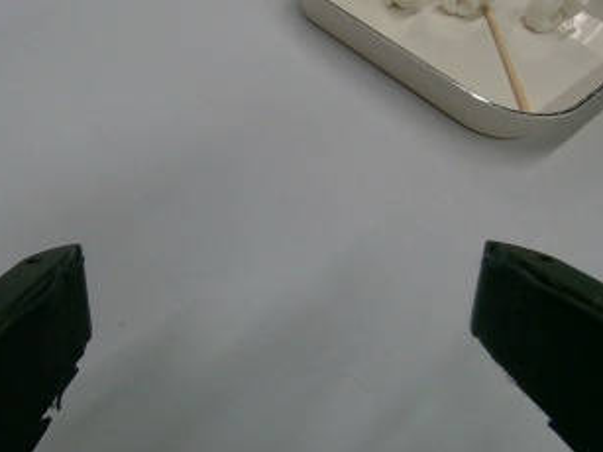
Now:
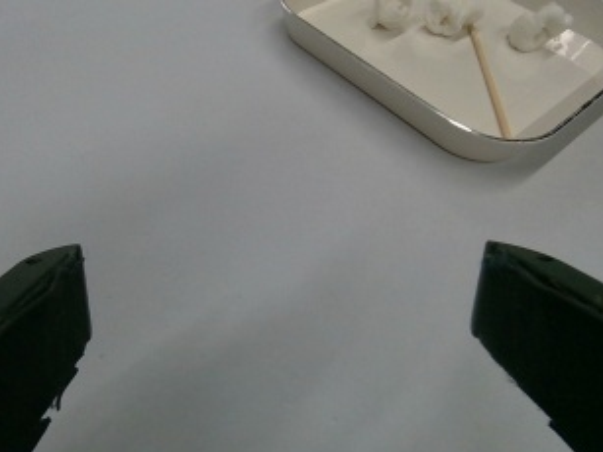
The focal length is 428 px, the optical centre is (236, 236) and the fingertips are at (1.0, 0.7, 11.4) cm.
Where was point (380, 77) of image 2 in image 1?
[398, 50]
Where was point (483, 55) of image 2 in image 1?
[499, 35]
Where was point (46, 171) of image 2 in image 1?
[52, 159]
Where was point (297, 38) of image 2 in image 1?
[313, 15]
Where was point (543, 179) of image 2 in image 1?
[564, 156]
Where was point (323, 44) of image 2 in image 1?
[340, 18]
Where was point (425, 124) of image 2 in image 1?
[443, 100]
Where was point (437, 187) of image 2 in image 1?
[457, 163]
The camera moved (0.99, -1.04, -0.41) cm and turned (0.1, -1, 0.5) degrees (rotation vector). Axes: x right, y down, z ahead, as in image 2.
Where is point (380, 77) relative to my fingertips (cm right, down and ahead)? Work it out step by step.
Same point in image 1: (398, 50)
Lens distortion: small
With the camera's turn undone = (398, 50) rotated by (-0.1, 1, -0.5) degrees = (405, 48)
Disparity in y = 48 - 77 = -29 px
Pixels from centre = 48 - 236 = -188 px
Depth = (focal length * move down - pixels from centre * move ahead) / disparity = (428 * (-1.04) - (-188) * (-0.41)) / (-29) = (-445.12 - 77.08) / (-29) = -522.2 / (-29) = 18.0 cm
Right of the camera = (x - centre x) * depth / focal length = (380 - 236) * 18.0 / 428 = 6.1 cm
Down from the camera = (y - centre y) * depth / focal length = (77 - 236) * 18.0 / 428 = -6.7 cm
Offset = (right, down, depth) - fingertips = (6.1, -6.7, 18.0) - (1.0, 0.7, 11.4) = (5.1, -7.4, 6.6) cm
Would closing now pinch that exact spot? no
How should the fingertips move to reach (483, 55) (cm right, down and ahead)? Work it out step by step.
Same point in image 1: (499, 35)
Lens distortion: small
With the camera's turn undone = (499, 35) rotated by (-0.1, 1, -0.5) degrees = (507, 31)
Disparity in x = 507 - 483 = 24 px
Pixels from centre = 507 - 236 = 271 px
Depth = (focal length * move right - pixels from centre * move ahead) / disparity = (428 * 0.99 - 271 * (-0.41)) / 24 = (423.72 - (-111.11)) / 24 = 534.83 / 24 = 22.3 cm
Right of the camera ~ 13.1 cm
Down from the camera ~ -9.5 cm
Offset = (right, down, depth) - fingertips = (13.1, -9.5, 22.3) - (1.0, 0.7, 11.4) = (12.1, -10.2, 10.9) cm
Would closing now pinch that exact spot? no
